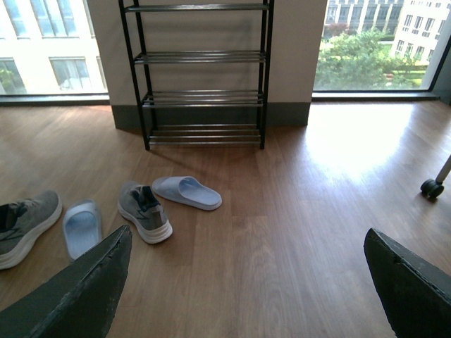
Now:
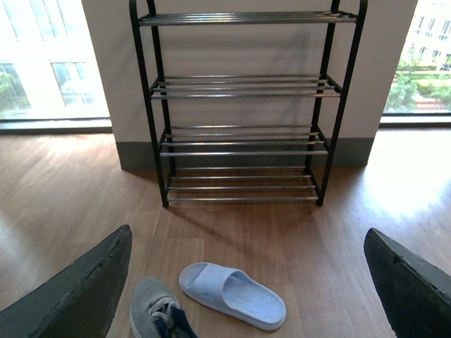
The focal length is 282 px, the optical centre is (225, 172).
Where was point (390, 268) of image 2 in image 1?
on the gripper
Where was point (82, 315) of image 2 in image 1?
on the gripper
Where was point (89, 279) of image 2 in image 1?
on the gripper
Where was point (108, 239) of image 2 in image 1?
on the gripper
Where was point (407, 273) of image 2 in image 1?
on the gripper
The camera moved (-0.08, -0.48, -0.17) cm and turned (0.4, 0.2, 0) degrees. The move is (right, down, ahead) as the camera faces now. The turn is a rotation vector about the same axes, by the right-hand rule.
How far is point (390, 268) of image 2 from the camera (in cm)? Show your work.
Match in image 1: it moves with the camera, so can't triangulate
Estimated depth ≈ 8.3 cm
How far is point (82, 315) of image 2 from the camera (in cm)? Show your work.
Match in image 1: it moves with the camera, so can't triangulate
Estimated depth ≈ 7.1 cm
